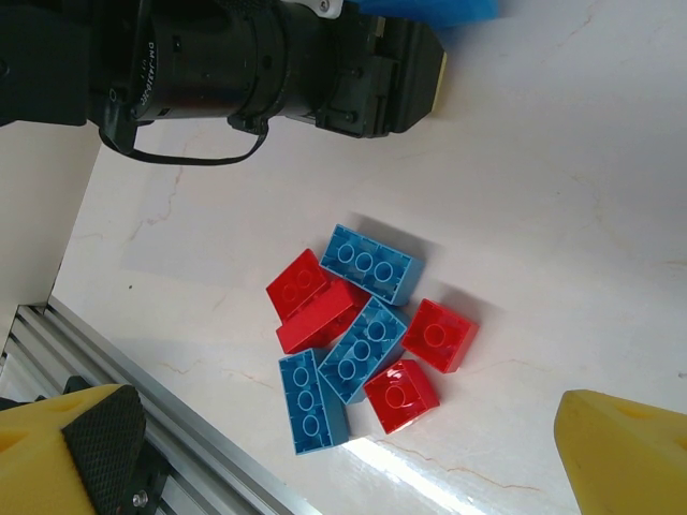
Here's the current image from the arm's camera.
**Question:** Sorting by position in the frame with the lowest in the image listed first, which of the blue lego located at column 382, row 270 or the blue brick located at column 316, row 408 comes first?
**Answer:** the blue brick

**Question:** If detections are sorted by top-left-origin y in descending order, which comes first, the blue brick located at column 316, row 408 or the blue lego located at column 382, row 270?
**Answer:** the blue brick

